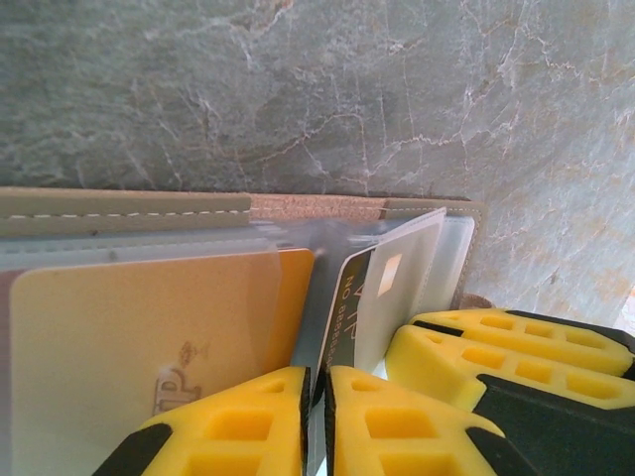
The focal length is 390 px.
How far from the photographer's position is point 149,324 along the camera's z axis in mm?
68

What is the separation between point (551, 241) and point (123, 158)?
8.87 inches

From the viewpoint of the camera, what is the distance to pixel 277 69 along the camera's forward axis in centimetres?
7.4

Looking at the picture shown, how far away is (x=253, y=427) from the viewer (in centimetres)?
7.2

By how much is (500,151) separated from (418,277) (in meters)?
0.058

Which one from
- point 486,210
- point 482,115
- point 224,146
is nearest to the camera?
point 224,146

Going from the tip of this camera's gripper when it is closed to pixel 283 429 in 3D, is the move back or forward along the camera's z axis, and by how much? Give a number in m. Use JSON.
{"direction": "back", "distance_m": 0.031}

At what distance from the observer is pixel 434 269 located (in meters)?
0.133

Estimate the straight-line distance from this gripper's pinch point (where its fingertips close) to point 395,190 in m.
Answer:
0.056

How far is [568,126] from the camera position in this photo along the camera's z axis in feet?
0.558

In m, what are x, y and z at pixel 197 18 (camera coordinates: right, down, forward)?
(-0.018, -0.035, 0.062)

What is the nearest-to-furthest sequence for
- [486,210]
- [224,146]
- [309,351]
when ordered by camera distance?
[224,146]
[309,351]
[486,210]

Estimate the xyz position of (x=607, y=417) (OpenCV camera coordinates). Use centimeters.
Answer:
(6.1, 3.7, 8.0)

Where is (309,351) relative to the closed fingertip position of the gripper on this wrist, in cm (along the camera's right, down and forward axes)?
(-0.2, -0.8, 0.0)

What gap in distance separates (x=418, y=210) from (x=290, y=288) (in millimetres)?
53

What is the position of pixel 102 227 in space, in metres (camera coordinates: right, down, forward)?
(-0.035, -0.002, 0.064)

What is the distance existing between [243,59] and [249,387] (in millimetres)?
62

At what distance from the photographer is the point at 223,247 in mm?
74

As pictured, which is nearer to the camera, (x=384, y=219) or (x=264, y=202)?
(x=264, y=202)

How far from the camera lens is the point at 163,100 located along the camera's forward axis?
0.208 feet

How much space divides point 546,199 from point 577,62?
0.203ft

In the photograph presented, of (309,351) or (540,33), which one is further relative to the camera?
(540,33)

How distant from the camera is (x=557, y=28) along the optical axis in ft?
0.431

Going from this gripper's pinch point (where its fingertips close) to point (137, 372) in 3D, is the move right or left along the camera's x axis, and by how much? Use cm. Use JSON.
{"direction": "left", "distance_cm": 3.3}

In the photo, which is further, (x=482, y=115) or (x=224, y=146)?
(x=482, y=115)

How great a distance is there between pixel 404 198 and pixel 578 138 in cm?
12.7

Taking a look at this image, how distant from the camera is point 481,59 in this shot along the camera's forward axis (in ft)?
0.368
